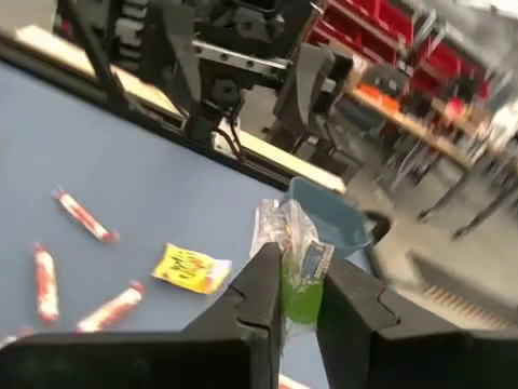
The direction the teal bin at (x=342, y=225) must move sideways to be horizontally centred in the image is left.
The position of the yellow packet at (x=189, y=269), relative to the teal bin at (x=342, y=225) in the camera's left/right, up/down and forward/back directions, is 0.231 meters left, 0.028 meters down and 0.255 meters back.
